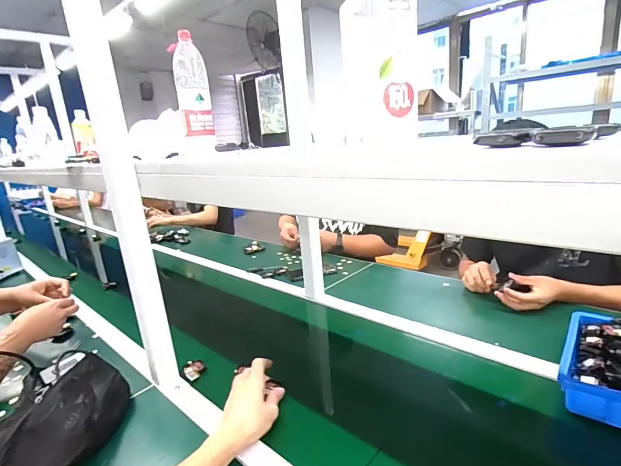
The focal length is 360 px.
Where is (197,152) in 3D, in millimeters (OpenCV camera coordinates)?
(-291, -208, 929)

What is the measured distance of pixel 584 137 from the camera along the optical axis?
235 mm

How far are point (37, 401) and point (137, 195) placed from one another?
1.170 ft

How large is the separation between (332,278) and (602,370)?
69.0cm

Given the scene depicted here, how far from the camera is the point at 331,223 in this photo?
1439 millimetres

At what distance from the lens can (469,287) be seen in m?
0.944

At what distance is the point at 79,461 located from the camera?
522mm

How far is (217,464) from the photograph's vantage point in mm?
456

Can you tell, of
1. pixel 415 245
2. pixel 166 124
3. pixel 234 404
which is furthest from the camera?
pixel 415 245

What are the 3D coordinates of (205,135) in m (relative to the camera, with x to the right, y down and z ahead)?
(-0.300, -0.278, 1.028)

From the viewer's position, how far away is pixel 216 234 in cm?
211.7

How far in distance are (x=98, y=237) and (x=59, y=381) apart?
66.56 inches

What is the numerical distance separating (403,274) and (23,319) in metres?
1.002

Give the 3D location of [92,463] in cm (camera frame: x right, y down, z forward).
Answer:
(-32.4, 34.3, 53.3)

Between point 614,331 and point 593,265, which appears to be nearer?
point 614,331

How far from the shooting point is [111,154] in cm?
57.0

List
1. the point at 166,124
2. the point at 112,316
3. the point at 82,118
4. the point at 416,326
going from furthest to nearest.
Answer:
the point at 82,118, the point at 112,316, the point at 166,124, the point at 416,326

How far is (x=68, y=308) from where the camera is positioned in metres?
0.825

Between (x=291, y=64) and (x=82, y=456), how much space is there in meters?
0.850

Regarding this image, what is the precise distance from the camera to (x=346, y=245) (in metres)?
1.366

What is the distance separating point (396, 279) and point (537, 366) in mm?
514

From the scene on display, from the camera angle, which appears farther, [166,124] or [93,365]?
[166,124]
